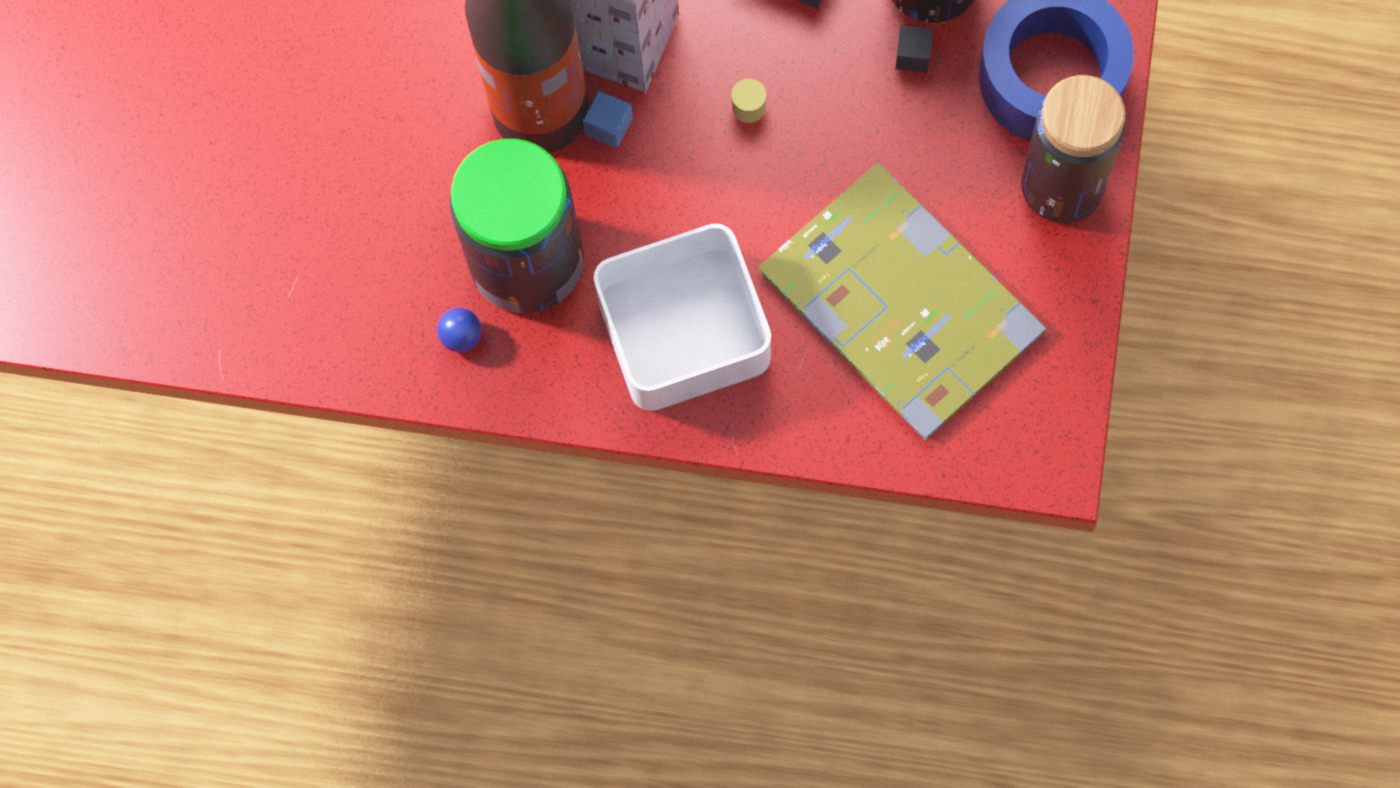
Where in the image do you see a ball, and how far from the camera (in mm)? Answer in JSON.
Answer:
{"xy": [459, 330], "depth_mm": 1916}

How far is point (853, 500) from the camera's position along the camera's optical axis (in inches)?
105.83

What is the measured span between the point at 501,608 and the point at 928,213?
88.2 cm

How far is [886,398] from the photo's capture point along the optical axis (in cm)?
192.5

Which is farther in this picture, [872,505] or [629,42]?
[872,505]

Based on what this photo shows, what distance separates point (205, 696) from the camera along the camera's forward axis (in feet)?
8.681

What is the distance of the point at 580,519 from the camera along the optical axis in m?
2.690

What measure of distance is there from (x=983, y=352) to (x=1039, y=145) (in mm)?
167

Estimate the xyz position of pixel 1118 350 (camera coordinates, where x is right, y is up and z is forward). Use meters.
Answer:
(0.447, 0.046, 2.728)

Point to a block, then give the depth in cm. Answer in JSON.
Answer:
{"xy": [914, 49], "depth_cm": 198.0}

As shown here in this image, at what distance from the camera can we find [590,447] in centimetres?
192.1

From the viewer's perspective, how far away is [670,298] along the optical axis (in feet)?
6.398

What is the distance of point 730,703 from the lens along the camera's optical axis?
262.9 cm

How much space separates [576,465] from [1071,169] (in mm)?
973

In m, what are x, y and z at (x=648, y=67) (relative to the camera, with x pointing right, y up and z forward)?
(-0.040, 0.253, 1.978)

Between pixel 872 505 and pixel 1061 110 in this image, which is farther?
pixel 872 505

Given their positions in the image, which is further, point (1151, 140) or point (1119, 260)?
point (1151, 140)

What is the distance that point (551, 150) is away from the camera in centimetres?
198.7

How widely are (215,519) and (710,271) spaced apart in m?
0.936
